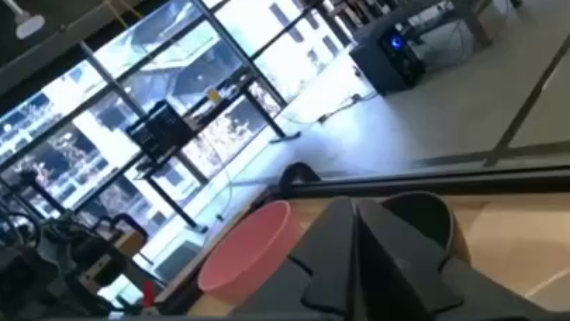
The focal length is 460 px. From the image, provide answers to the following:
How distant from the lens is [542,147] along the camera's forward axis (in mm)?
1958

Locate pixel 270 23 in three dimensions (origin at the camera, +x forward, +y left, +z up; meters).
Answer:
(4.634, 0.138, 1.404)

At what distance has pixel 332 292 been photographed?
0.064m

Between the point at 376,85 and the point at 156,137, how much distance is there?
6.582ft

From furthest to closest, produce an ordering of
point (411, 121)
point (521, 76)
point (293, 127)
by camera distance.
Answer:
point (293, 127)
point (411, 121)
point (521, 76)

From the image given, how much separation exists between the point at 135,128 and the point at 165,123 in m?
0.257

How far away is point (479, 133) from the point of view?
7.697 ft

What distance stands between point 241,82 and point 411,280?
4.564 metres

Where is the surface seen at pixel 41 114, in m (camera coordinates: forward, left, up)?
(4.043, 2.075, 0.396)

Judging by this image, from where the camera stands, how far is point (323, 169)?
11.158ft

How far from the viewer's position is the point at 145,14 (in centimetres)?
432.2

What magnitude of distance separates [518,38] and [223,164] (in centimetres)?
279.2

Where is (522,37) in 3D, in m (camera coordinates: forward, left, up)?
(2.893, -1.588, 0.821)

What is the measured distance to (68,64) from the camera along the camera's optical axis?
411.9 cm

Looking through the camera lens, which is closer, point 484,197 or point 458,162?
point 484,197

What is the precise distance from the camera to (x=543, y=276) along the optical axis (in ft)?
1.070

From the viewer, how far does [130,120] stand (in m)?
4.251

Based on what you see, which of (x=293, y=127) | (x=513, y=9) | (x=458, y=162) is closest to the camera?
(x=458, y=162)

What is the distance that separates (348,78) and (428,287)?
457.0 centimetres

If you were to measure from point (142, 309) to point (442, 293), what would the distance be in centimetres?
79.5

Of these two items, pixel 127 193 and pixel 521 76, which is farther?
pixel 127 193

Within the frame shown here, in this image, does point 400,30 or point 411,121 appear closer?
point 411,121

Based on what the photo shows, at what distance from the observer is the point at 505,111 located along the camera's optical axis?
2331 millimetres
